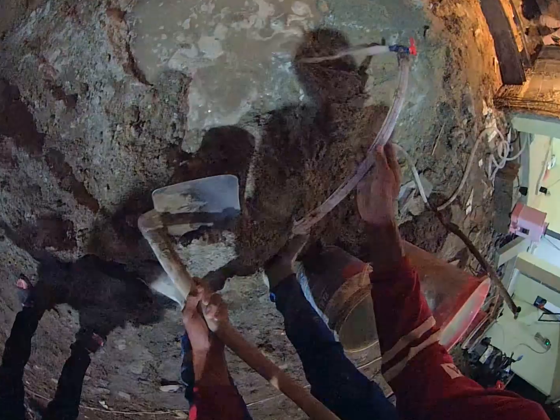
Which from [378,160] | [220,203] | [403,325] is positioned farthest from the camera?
[220,203]

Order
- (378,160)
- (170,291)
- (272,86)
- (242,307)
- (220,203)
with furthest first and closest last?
(242,307) → (272,86) → (170,291) → (220,203) → (378,160)

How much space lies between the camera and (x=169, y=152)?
650mm

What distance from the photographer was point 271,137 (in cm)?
71.1

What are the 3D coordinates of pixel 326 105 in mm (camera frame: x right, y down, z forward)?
(132, -299, 646)

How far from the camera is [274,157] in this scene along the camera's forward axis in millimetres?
683

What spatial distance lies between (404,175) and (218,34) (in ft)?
3.281

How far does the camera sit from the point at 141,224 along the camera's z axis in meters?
0.477

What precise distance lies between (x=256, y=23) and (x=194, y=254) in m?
0.778

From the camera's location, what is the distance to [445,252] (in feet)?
4.830

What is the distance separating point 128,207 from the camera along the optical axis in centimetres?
57.3

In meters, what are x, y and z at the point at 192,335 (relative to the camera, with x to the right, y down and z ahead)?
(-0.151, 0.220, 0.364)

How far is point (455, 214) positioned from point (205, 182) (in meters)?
1.573

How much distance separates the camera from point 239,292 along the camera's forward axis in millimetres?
935

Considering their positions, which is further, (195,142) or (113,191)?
(195,142)

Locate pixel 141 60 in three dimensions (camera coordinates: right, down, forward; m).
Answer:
(-0.456, -0.472, 0.583)

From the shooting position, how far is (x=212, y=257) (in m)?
0.642

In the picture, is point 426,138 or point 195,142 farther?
point 426,138

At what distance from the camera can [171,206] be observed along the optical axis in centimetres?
50.5

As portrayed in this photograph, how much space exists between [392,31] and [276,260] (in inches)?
37.72

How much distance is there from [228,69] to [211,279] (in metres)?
0.704

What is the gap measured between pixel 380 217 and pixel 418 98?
694mm
